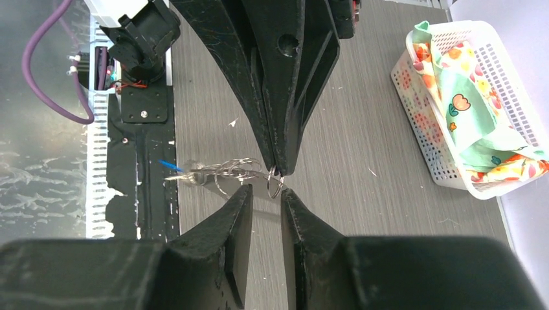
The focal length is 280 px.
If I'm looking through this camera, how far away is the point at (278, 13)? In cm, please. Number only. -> 9.6
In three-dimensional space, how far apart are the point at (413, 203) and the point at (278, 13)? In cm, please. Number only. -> 57.9
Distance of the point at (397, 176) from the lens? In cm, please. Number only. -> 57.9
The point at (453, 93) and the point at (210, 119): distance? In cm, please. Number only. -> 43.7
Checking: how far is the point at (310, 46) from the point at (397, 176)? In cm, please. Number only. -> 51.0
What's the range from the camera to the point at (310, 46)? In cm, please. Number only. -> 14.0
